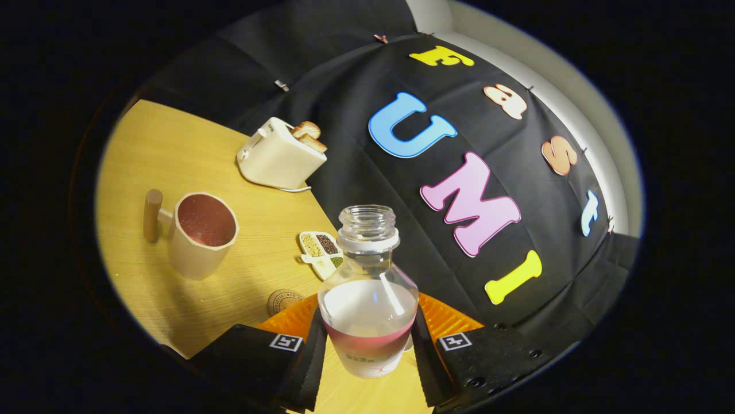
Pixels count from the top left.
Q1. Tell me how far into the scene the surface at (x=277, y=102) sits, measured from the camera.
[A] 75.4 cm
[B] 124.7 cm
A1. [A]

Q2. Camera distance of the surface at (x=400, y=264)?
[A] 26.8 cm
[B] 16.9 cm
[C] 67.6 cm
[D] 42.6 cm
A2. [C]

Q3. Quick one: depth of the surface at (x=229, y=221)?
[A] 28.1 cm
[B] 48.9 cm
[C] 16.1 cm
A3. [C]

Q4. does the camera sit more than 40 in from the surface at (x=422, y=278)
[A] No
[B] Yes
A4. [A]

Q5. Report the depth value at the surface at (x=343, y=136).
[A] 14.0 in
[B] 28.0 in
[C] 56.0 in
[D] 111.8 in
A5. [B]

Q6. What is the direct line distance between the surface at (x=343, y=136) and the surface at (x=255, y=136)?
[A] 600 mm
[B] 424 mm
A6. [B]

